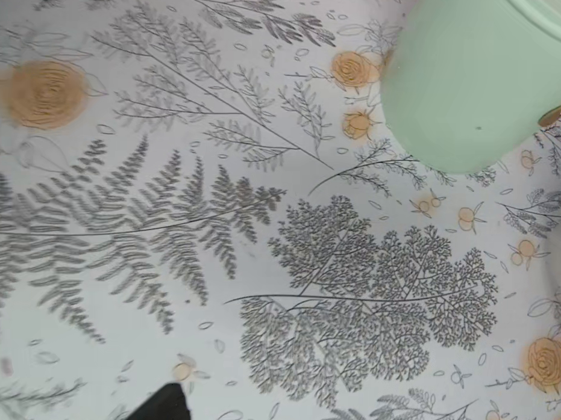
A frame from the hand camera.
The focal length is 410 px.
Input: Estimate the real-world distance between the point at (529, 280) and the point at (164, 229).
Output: It comes to 0.223 m.
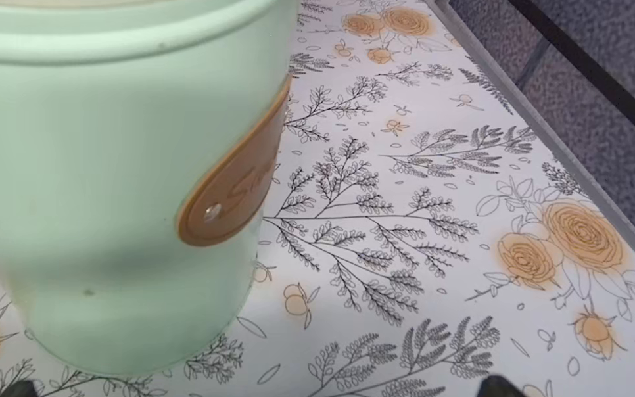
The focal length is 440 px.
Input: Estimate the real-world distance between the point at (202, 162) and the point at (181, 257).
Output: It comes to 0.035 m.
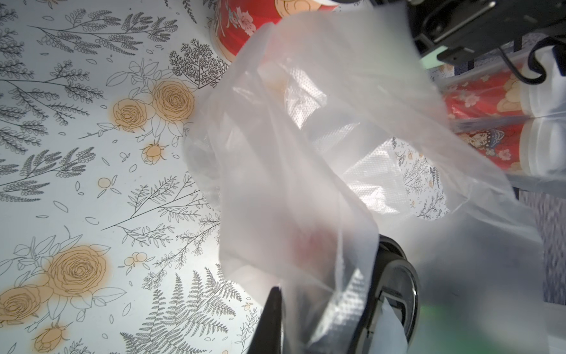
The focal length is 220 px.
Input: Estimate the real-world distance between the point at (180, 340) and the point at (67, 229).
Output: It comes to 0.161 m.
